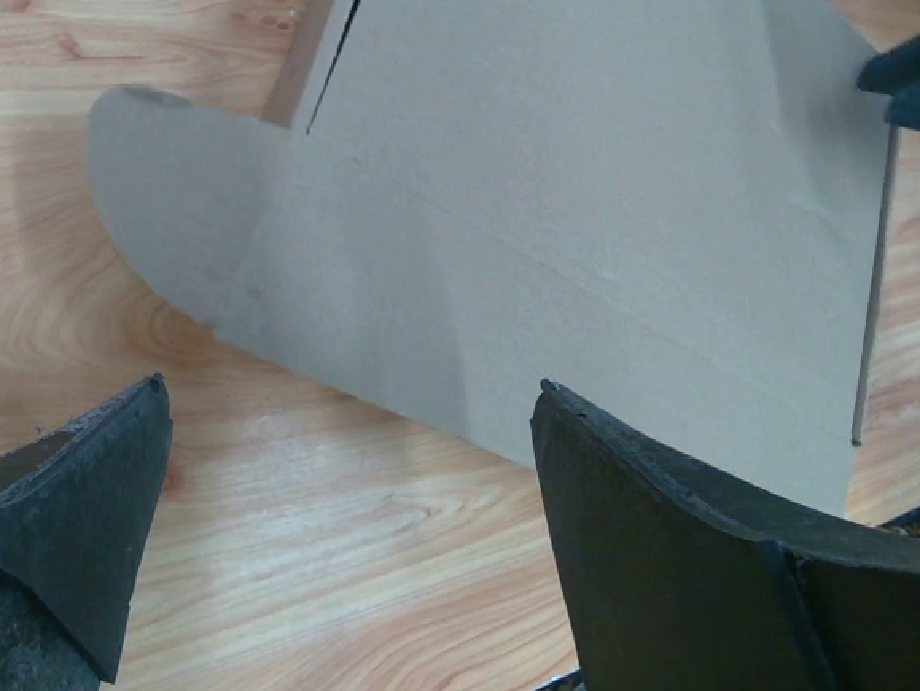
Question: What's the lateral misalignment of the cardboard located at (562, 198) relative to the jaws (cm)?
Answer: 6.7 right

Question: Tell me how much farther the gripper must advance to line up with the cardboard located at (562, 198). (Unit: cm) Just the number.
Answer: 8.7

